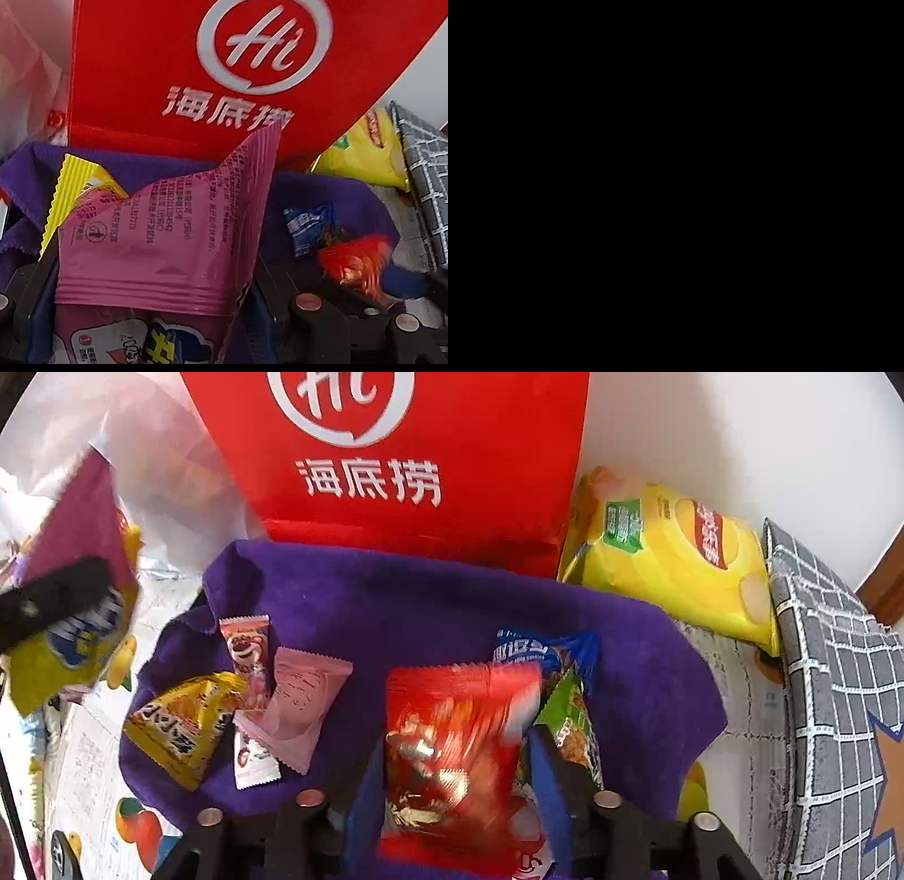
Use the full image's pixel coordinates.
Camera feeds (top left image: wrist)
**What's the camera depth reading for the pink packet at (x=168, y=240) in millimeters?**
85 mm.

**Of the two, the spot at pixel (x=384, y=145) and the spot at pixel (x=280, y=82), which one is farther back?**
The spot at pixel (x=384, y=145).

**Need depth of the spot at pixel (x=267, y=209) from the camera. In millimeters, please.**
327 mm.

